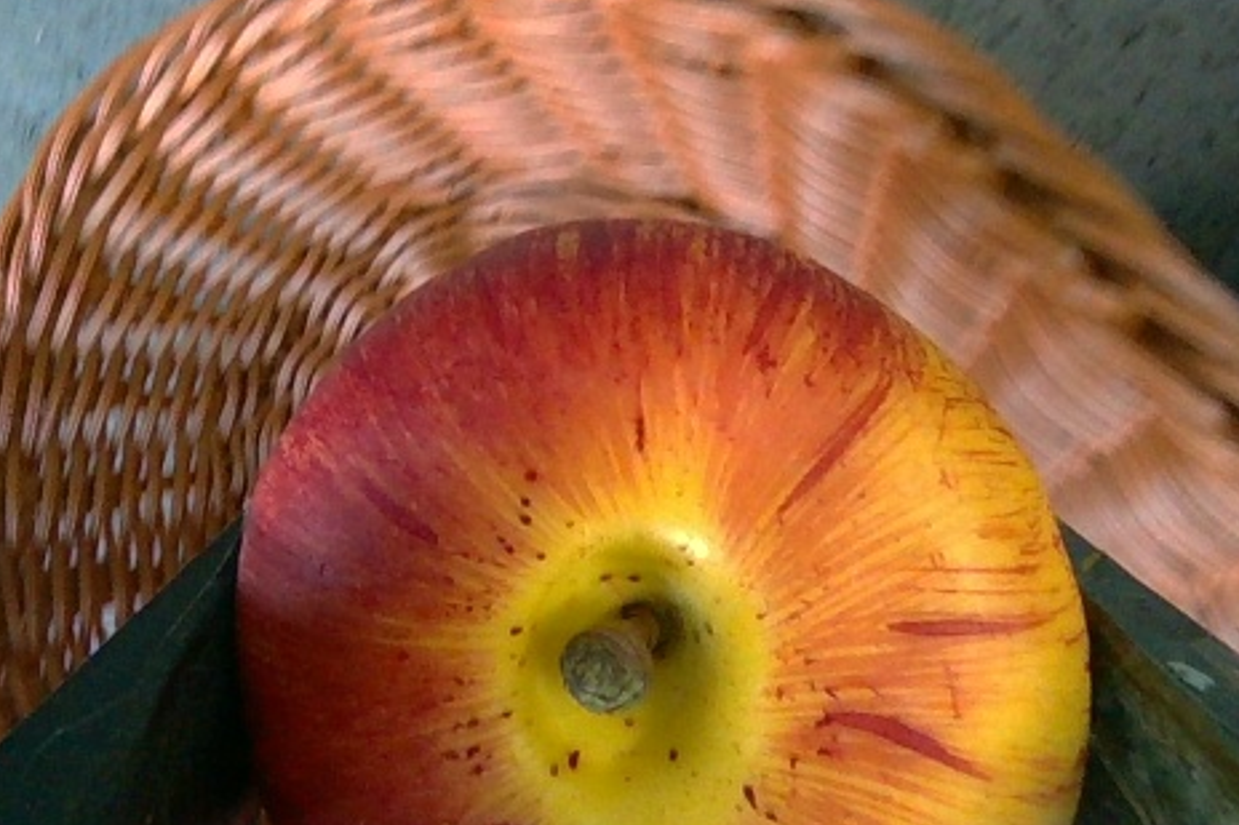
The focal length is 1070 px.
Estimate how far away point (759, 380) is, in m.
0.074
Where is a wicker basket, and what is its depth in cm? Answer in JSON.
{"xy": [647, 14], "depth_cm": 17.0}
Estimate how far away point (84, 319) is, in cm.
22.4
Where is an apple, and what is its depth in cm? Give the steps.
Position in the image: (658, 607)
Endpoints: (238, 582), (1072, 582)
Size in the image = 1072 - 238 = 834 px
Actual size ≈ 6.1 cm
Distance from the camera = focal length * actual size / size in the image = 1070 * 6.1 / 834 = 7.8 cm
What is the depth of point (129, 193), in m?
0.218
